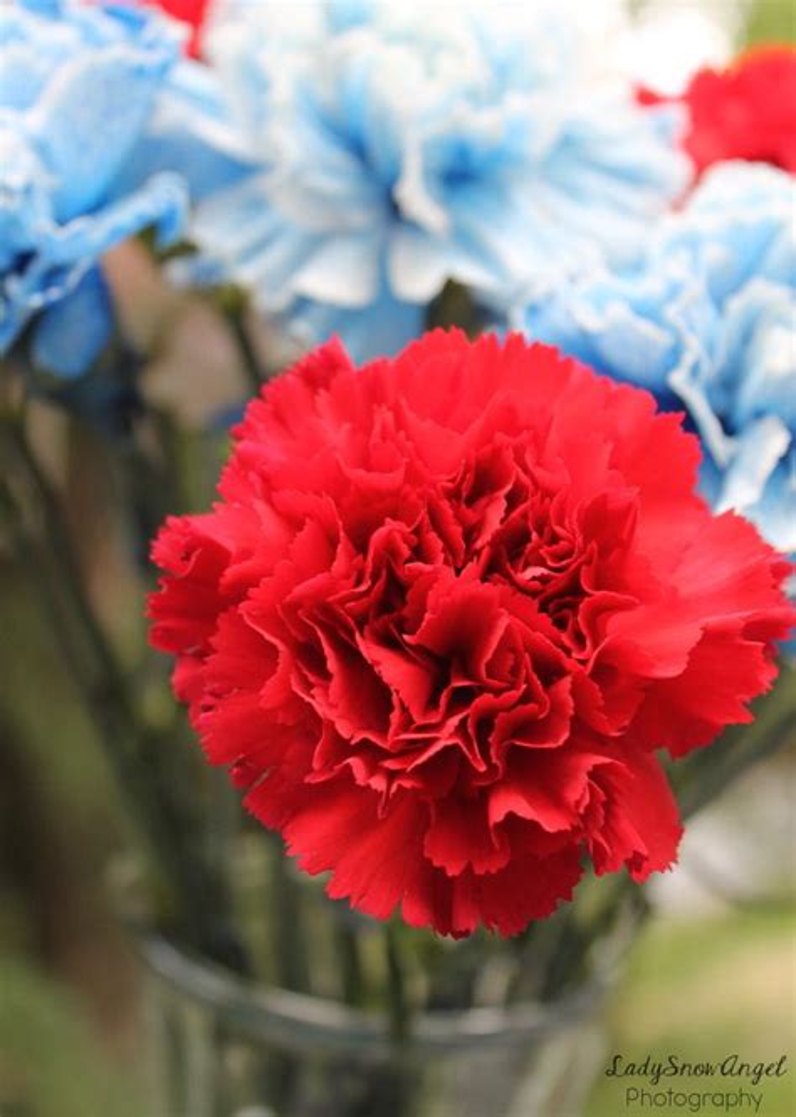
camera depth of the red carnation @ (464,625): 25.5 cm.
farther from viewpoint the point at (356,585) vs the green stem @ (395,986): The green stem @ (395,986).
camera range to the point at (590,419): 26.4 cm.
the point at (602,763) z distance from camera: 25.0 cm.
